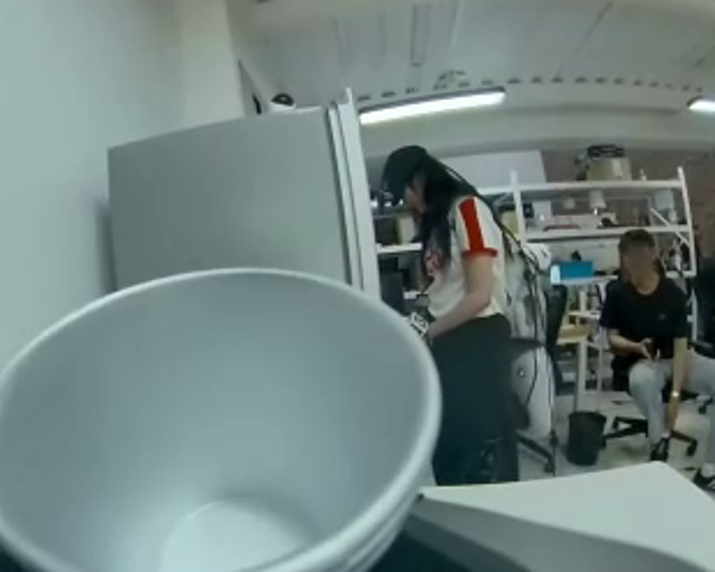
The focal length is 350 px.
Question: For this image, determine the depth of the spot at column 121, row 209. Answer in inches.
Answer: About 25.1 inches from the camera.

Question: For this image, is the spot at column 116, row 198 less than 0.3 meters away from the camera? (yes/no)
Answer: no

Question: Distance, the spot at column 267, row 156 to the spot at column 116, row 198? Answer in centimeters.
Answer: Best guess: 34.8 centimeters.

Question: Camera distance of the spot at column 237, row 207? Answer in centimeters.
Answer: Its depth is about 67.6 centimeters.

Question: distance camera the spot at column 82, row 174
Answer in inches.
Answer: Maybe 26.4 inches.

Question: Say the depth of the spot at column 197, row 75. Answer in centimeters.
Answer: 128.5 centimeters or so.

